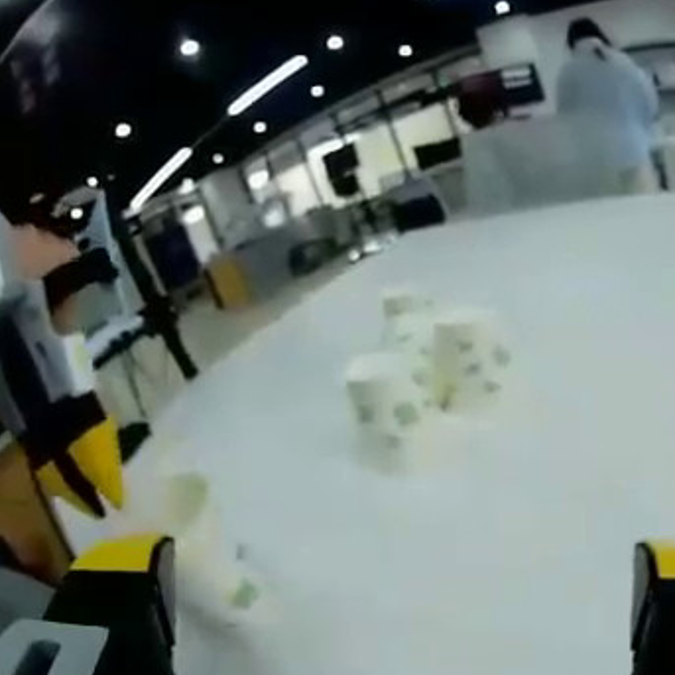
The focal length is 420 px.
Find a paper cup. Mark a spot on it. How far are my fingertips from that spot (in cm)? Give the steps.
Where the fingertips would meet: pixel (433, 532), depth ≈ 12.8 cm
Paper cup: pixel (471, 355), depth ≈ 32.2 cm
Forward = object depth - fingertip depth = 32.2 - 12.8 = 19.4 cm
Right of the fingertips ≈ 4.5 cm
Down from the fingertips ≈ -6.0 cm
Total distance = √(forward² + right² + down²) = √(19.4² + 4.5² + (-6.0)²) = 20.8 cm
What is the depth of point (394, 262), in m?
0.97
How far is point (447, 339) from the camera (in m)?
0.32
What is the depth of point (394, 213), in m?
4.55
